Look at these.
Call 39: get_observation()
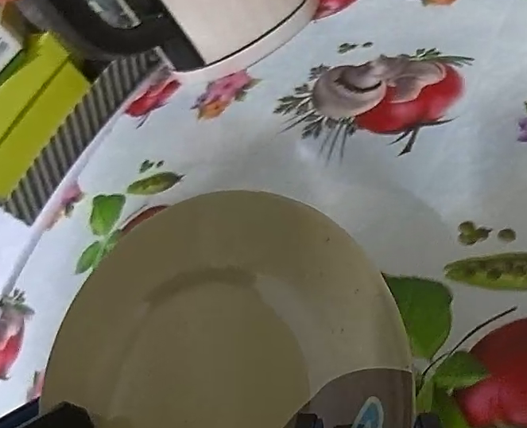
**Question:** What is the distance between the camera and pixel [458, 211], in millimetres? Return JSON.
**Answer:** {"answer_mm": 208}

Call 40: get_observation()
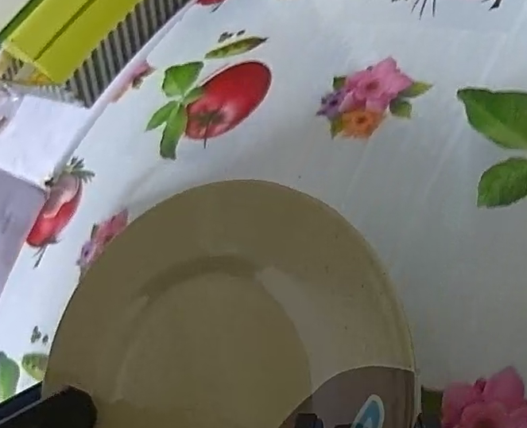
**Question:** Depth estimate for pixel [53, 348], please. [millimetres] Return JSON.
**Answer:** {"answer_mm": 180}

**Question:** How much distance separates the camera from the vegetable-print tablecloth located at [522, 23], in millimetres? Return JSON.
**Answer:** {"answer_mm": 223}

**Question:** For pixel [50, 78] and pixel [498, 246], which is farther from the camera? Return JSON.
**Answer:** {"answer": "pixel [50, 78]"}

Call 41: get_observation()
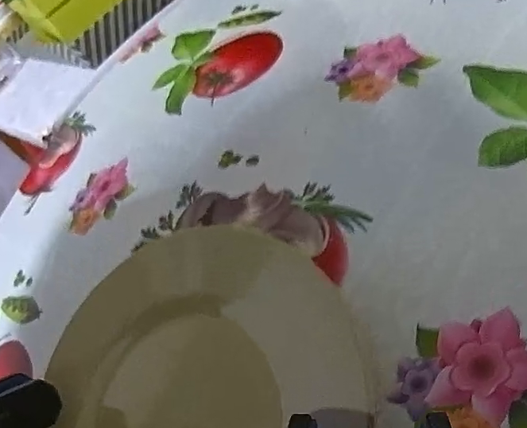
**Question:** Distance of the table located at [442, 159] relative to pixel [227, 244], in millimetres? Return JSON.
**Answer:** {"answer_mm": 102}

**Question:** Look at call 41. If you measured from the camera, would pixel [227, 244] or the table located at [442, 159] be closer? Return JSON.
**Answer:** {"answer": "pixel [227, 244]"}

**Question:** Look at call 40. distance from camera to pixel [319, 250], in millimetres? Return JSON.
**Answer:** {"answer_mm": 138}

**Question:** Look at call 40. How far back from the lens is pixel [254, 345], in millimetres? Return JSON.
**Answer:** {"answer_mm": 143}

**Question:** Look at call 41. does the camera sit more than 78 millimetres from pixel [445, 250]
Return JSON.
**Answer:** {"answer": true}

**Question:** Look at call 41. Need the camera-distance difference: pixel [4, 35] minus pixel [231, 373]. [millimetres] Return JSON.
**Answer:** {"answer_mm": 467}

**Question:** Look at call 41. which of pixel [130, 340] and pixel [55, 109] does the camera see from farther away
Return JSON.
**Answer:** {"answer": "pixel [55, 109]"}

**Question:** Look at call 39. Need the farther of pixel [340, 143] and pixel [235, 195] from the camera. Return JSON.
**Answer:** {"answer": "pixel [340, 143]"}

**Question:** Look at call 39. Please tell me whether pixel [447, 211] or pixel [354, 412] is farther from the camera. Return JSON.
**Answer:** {"answer": "pixel [447, 211]"}

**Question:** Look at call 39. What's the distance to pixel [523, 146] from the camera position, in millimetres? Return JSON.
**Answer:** {"answer_mm": 210}

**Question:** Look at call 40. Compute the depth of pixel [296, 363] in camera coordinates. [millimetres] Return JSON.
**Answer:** {"answer_mm": 133}

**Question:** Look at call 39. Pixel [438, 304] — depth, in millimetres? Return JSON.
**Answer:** {"answer_mm": 188}

